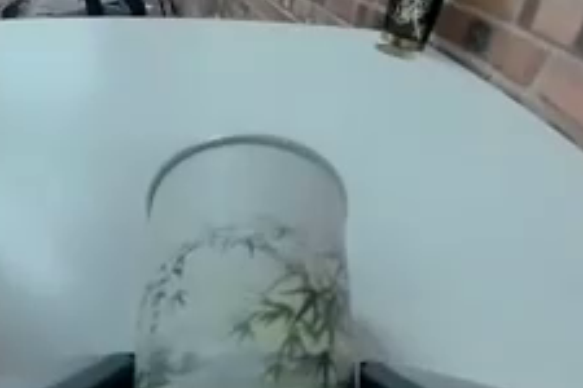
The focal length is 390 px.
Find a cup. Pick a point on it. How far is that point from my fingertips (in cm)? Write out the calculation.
Where the fingertips would meet: pixel (229, 355), depth ≈ 10.7 cm
Cup: pixel (244, 358), depth ≈ 7.9 cm
Forward = object depth - fingertip depth = 7.9 - 10.7 = -2.8 cm
Right of the fingertips ≈ 0.5 cm
Down from the fingertips ≈ -1.3 cm
Straight-line distance = √(forward² + right² + down²) = √((-2.8)² + 0.5² + (-1.3)²) = 3.1 cm
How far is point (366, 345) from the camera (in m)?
0.151
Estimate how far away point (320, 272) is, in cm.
9.3
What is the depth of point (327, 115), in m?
0.312
